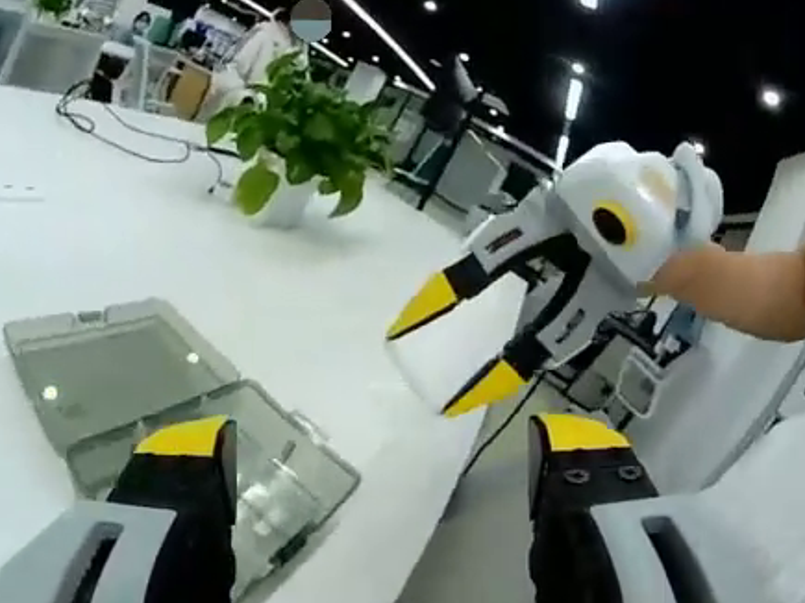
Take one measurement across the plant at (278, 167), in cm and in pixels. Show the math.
Physical size ≈ 27.0 cm
Edges: (239, 205), (350, 101)
Size in the image = √((350 − 239)² + (205 − 101)²) = 152 px
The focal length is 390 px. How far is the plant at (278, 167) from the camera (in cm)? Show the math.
Distance = focal length × physical size ÷ size in the image = 390 × 27.0 ÷ 152 = 69.3 cm
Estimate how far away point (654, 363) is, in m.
2.13
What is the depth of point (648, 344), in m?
2.35
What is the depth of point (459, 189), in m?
5.67
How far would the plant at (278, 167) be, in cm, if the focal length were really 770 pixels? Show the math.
Distance = focal length × physical size ÷ size in the image = 770 × 27.0 ÷ 152 = 136.8 cm
